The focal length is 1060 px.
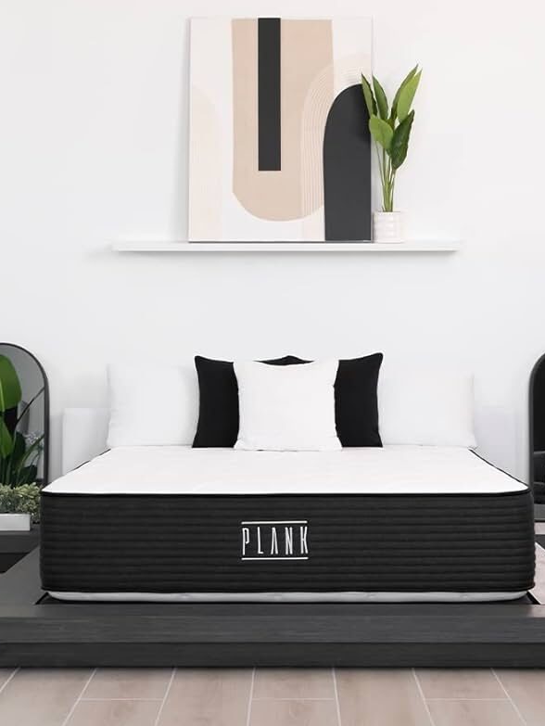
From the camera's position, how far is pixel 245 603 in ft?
9.94

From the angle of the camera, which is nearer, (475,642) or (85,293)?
(475,642)

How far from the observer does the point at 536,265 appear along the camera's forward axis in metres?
4.69

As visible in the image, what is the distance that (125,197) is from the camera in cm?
468

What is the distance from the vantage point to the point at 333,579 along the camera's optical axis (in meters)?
3.01

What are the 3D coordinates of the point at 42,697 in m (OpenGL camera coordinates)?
(-0.60, -0.87, -2.74)

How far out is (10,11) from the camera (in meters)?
4.68

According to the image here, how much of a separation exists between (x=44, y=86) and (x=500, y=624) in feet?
10.2

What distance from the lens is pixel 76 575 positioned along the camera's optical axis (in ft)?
9.83

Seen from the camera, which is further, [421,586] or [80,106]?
[80,106]

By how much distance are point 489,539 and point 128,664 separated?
1077mm

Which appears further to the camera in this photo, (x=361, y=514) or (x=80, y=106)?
(x=80, y=106)

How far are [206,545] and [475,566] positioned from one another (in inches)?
30.2

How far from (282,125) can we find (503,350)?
1397 millimetres

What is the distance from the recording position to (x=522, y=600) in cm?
306

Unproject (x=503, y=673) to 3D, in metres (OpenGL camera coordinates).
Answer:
(0.64, -0.86, -2.92)

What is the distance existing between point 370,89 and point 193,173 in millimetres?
847

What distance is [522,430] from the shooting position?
4712 mm

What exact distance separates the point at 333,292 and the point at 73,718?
8.28 ft

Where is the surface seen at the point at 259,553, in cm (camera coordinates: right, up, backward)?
(-4, -54, -301)

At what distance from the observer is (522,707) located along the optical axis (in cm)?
265
